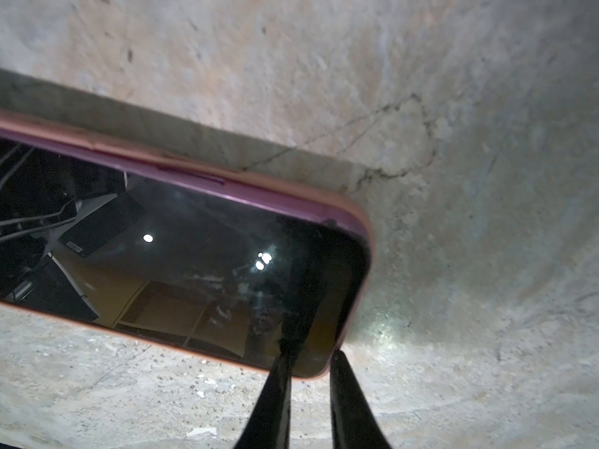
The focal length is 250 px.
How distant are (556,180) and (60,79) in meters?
0.140

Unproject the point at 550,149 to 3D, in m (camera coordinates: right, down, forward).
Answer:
(0.066, -0.018, 0.063)

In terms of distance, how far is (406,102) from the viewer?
0.063 meters

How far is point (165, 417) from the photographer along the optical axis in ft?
0.483

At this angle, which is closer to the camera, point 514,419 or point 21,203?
point 21,203

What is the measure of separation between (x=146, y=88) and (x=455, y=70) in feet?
0.263

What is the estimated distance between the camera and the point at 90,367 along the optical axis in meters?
0.134

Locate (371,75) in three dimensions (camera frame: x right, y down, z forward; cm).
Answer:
(1.8, -3.5, 6.2)

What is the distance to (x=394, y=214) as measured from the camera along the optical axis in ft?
0.252

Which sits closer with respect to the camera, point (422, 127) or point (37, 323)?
point (422, 127)

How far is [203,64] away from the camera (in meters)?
0.066

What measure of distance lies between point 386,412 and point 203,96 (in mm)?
145

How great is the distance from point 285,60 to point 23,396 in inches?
8.90

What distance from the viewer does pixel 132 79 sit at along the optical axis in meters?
0.070

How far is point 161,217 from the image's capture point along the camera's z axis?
0.251ft

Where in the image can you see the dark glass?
(172, 253)

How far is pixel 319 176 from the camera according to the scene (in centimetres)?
7.5

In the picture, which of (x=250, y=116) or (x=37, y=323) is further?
(x=37, y=323)
